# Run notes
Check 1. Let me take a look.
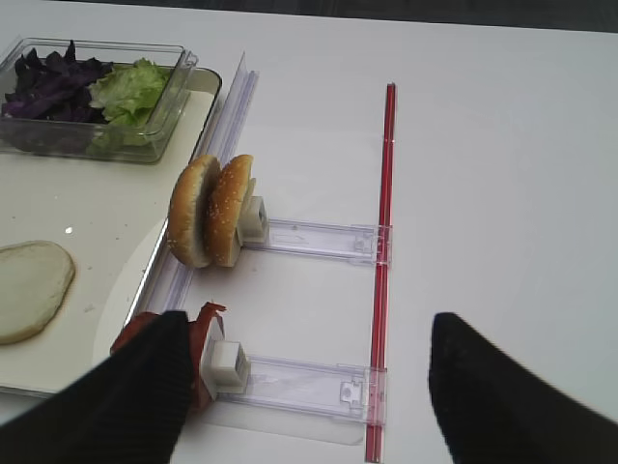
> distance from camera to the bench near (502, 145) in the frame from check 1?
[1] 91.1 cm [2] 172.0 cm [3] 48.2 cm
3
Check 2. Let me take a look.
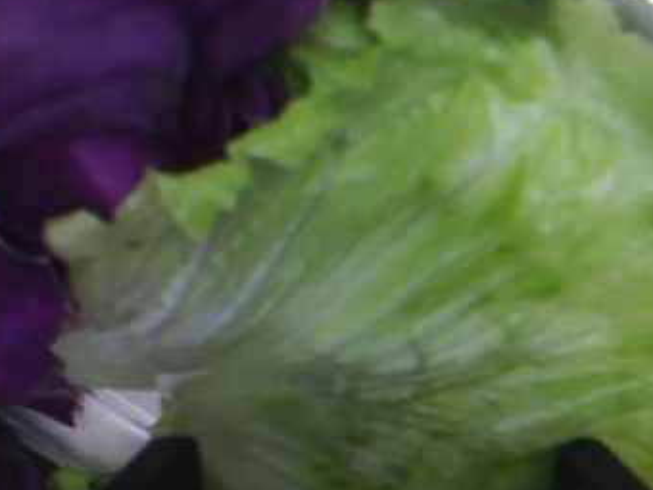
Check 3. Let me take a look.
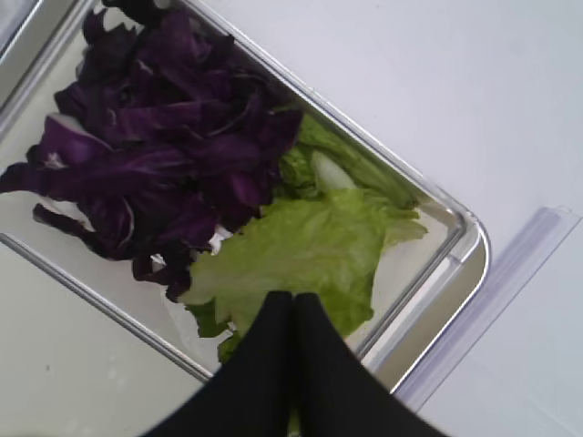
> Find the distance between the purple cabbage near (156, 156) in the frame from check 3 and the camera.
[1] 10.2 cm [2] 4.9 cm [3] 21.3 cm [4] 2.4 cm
3
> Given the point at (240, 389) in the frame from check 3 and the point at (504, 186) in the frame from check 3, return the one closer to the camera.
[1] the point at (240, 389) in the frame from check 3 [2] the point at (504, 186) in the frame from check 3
1
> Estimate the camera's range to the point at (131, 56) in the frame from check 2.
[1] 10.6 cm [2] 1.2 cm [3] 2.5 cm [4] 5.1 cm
1
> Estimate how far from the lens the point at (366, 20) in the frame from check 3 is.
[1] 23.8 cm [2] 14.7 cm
1
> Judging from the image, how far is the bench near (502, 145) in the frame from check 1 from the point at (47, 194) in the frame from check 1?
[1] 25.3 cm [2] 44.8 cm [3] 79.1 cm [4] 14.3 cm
2
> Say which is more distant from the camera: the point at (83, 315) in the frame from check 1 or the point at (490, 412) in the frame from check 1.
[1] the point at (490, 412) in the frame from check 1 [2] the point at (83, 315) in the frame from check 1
2
